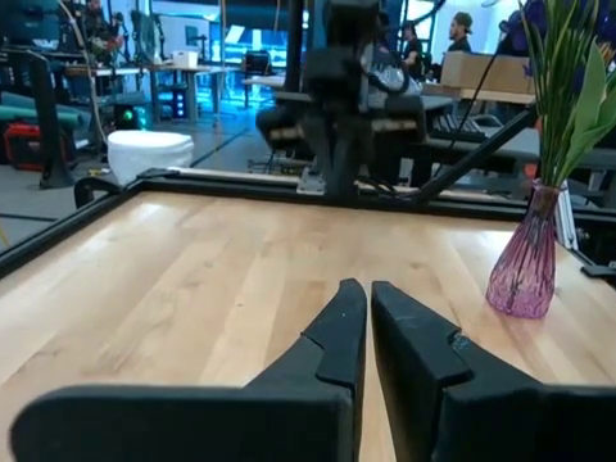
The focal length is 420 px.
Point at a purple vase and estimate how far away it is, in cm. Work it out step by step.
Pixel: (522, 276)
Opposite edges: (512, 314), (554, 187)
Size in the image = sqrt((554 - 512)^2 + (314 - 187)^2) = 134 px
True size: about 14.4 cm
Distance = focal length * true size / size in the image = 420 * 14.4 / 134 = 45.1 cm
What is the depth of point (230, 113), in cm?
526.7
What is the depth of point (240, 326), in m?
0.403
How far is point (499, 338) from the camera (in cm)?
42.2
